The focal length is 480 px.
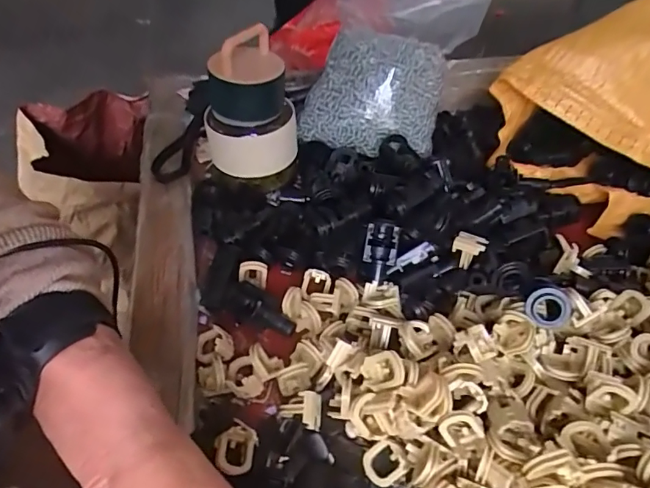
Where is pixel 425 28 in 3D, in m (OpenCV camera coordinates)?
(0.095, -0.205, 0.456)

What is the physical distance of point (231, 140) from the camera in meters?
0.40

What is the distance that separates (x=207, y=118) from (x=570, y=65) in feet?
1.04

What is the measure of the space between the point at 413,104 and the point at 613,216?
0.661 ft

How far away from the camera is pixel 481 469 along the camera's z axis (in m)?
0.26

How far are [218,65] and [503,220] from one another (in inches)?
9.99

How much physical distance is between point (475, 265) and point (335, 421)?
0.15 metres

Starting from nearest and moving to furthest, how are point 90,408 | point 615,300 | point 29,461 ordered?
point 90,408 → point 29,461 → point 615,300

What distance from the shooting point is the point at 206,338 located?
13.47 inches

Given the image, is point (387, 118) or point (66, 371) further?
point (387, 118)

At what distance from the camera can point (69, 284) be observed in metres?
0.26

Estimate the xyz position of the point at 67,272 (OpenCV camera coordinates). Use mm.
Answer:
(-139, 15, 259)

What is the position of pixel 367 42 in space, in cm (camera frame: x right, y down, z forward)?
(3.9, -18.5, 44.0)

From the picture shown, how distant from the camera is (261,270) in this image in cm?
37.2

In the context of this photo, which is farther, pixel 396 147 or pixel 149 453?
pixel 396 147

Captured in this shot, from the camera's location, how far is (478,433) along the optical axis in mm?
269

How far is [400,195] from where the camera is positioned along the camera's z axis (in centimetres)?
37.4

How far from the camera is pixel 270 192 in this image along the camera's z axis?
0.44 metres

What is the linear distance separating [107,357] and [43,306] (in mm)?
45

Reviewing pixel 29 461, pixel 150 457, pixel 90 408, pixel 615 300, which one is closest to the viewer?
pixel 150 457

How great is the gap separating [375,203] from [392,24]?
21.7cm

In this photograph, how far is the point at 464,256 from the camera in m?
0.35
